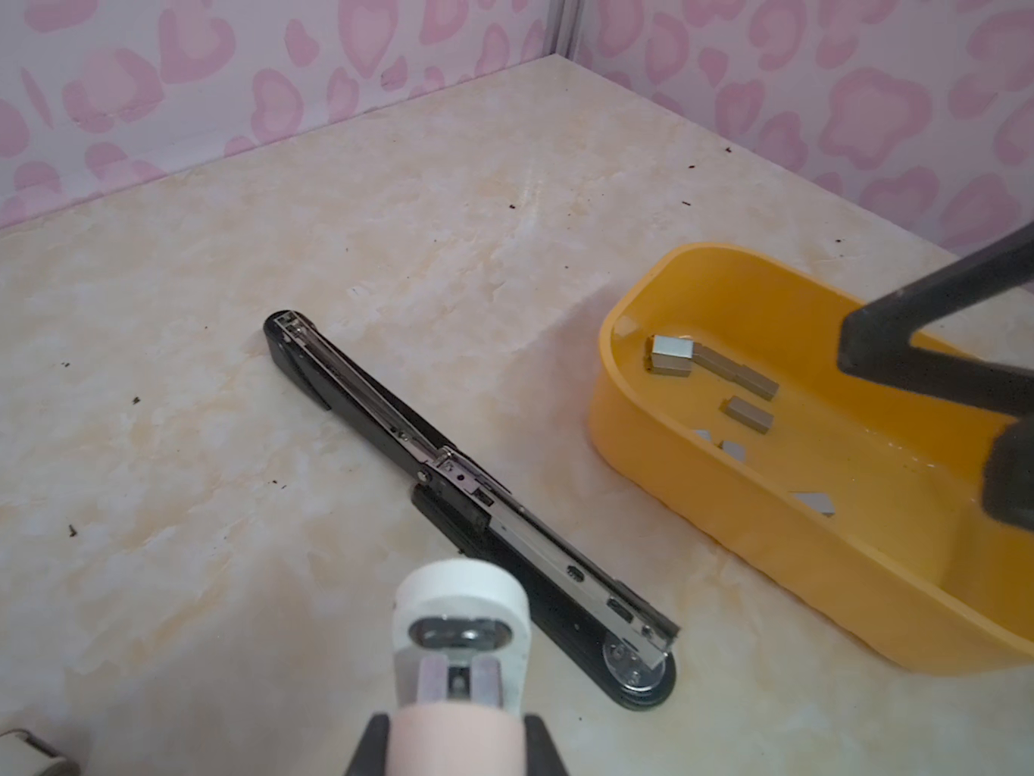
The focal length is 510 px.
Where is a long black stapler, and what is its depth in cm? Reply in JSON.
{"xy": [605, 627], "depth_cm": 22.7}
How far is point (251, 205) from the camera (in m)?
0.42
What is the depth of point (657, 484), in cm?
27.6
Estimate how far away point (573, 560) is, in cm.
23.7
